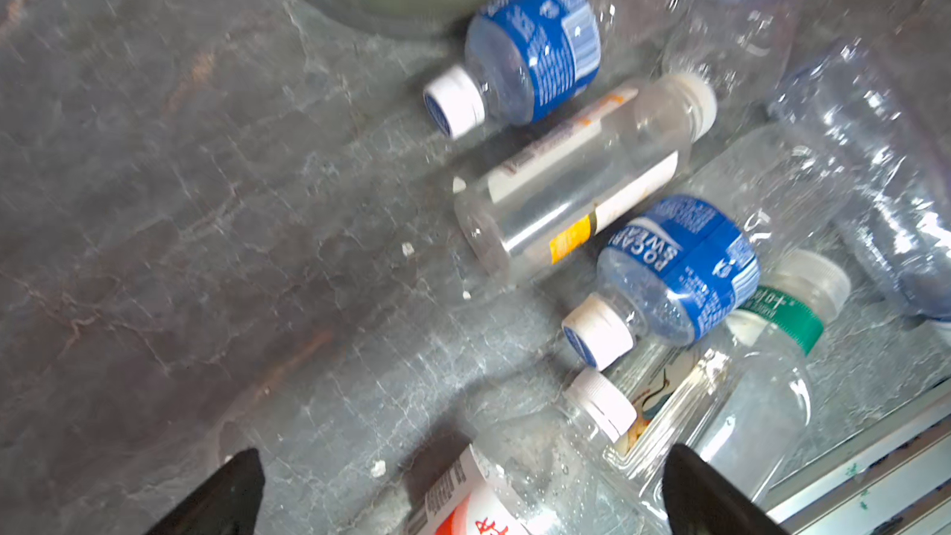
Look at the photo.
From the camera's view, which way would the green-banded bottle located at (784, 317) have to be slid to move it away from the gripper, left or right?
right
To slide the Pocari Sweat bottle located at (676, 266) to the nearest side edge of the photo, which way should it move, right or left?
right
